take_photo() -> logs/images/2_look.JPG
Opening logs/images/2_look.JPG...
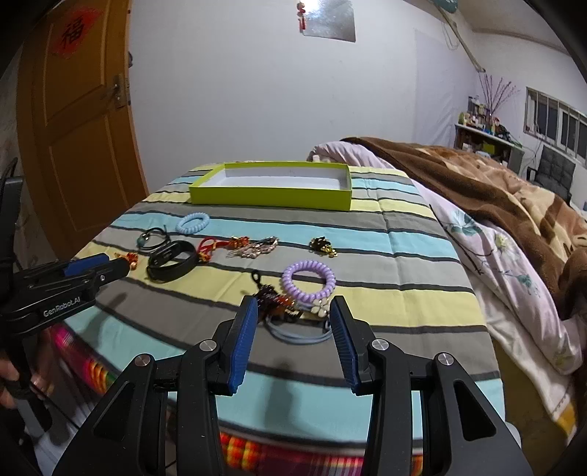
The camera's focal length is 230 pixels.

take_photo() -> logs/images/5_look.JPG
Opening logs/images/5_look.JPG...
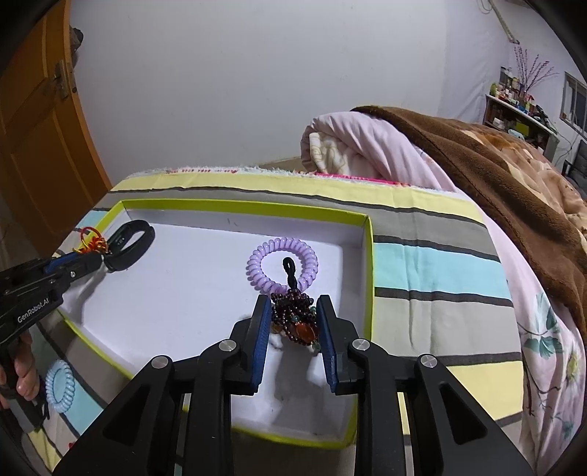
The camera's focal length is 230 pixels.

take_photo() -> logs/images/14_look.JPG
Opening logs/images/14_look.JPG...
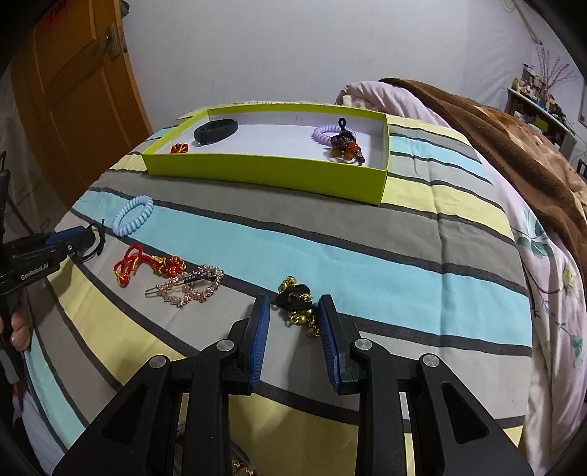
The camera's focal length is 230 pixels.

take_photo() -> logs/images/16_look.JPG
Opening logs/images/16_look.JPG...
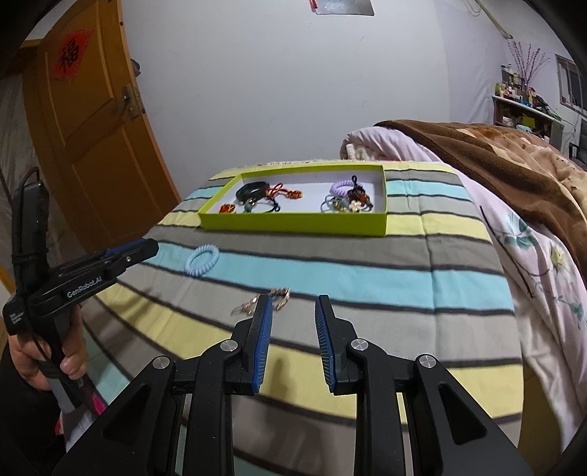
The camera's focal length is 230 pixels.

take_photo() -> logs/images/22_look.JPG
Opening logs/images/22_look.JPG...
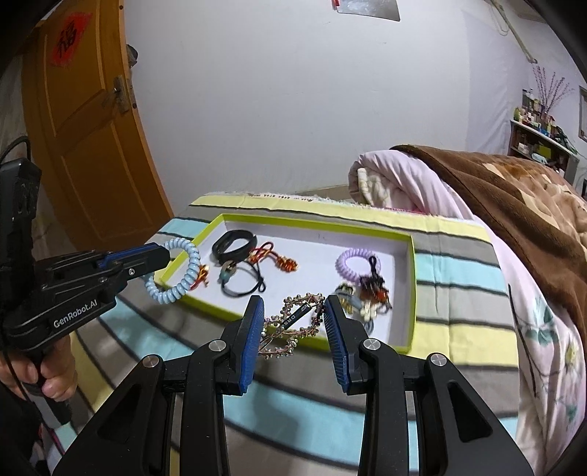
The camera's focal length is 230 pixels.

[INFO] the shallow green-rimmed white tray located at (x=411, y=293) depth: 193 mm
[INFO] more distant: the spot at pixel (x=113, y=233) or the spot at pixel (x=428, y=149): the spot at pixel (x=113, y=233)
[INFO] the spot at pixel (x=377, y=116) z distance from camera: 1075 mm
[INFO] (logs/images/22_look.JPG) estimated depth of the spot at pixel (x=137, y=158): 770 mm
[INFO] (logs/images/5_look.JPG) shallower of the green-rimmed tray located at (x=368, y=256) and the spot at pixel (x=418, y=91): the green-rimmed tray located at (x=368, y=256)
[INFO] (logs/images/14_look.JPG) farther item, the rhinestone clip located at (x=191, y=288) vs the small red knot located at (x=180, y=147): the small red knot
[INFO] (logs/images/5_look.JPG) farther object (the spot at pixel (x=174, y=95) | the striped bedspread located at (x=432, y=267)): the spot at pixel (x=174, y=95)
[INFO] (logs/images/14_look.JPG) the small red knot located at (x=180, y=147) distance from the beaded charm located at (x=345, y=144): 207 mm
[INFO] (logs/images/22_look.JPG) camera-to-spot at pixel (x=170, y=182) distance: 1219 mm
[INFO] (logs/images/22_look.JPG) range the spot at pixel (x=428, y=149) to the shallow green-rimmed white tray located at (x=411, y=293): 519 mm
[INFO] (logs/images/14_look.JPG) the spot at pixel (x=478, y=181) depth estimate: 186 mm
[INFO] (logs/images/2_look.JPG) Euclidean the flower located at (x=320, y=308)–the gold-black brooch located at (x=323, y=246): 93 mm
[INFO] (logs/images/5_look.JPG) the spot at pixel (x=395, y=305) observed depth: 143 mm
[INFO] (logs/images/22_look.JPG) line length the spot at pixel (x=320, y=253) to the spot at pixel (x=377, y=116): 1181 mm
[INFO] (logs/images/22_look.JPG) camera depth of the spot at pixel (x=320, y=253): 287 mm
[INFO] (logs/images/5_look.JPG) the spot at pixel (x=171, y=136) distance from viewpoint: 945 mm
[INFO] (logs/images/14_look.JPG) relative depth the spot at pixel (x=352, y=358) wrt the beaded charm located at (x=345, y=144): -127 mm
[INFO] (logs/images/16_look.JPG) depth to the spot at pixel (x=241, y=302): 224 mm
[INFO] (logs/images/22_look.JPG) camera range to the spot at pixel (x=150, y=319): 233 mm
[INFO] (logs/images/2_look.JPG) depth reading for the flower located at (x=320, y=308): 176 mm
